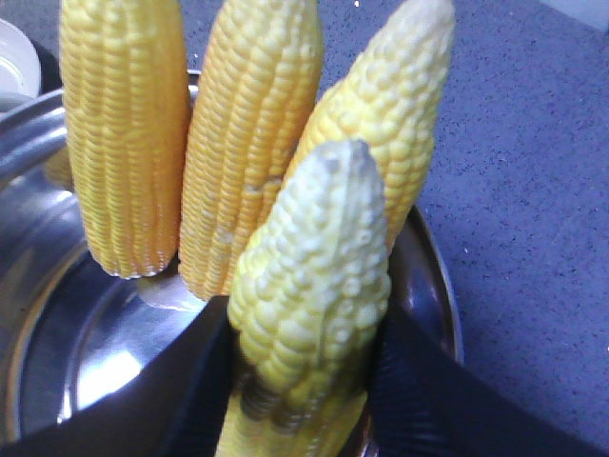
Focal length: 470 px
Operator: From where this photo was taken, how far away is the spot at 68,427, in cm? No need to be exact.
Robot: The depth is 6cm.
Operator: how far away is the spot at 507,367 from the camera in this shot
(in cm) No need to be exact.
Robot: The depth is 29cm.
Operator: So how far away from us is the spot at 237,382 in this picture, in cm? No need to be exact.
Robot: Roughly 11cm.
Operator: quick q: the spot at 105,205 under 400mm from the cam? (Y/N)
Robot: Y.
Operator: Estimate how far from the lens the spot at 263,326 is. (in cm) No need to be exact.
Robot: 10cm or so.
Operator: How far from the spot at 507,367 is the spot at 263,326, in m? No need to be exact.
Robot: About 0.24m, straight-line.
